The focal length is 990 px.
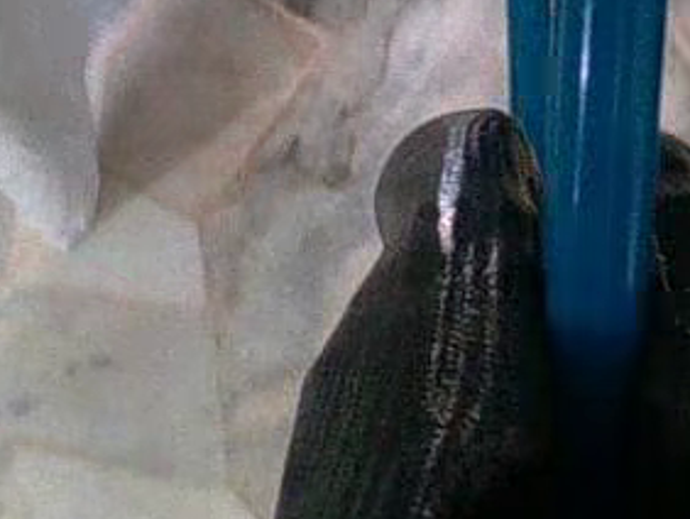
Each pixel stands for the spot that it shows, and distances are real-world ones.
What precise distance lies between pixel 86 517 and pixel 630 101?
817mm

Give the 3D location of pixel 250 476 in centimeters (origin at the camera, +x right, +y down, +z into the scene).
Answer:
(-7.1, 16.3, 80.7)

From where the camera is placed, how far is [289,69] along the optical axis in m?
0.883

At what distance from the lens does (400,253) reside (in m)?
0.072

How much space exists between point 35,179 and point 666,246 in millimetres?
712

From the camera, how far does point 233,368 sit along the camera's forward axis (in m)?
0.828

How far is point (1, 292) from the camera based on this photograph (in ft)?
2.880

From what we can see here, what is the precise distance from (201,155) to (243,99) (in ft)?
0.201

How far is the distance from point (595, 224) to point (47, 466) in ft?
2.719

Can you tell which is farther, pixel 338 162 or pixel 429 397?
pixel 338 162

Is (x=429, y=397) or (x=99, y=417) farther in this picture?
(x=99, y=417)

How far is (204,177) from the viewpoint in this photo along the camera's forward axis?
871 mm

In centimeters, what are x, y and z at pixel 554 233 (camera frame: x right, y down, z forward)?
(1.3, -0.2, 6.4)

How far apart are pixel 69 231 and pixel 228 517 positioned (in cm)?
26.9

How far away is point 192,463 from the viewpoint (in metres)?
0.817

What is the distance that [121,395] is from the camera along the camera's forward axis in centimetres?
84.0

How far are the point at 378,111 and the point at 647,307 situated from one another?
80.5 cm

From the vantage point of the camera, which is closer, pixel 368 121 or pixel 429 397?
pixel 429 397

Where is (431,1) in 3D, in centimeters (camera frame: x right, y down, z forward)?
(7.7, -23.2, 87.9)

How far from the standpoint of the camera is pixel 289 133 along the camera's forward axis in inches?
34.13

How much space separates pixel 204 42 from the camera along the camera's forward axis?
903mm
